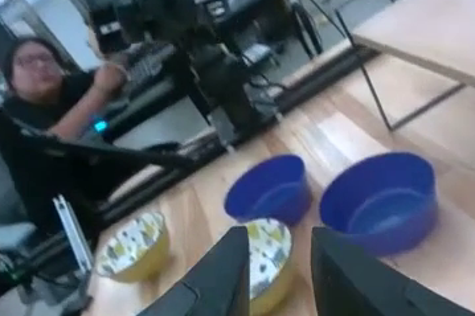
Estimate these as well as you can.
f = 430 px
> I need the distance between the fingertips and the speckled bowl near (x=270, y=238).
(1) 0.55 m
(2) 1.17 m
(3) 0.80 m
(4) 0.37 m
(4) 0.37 m
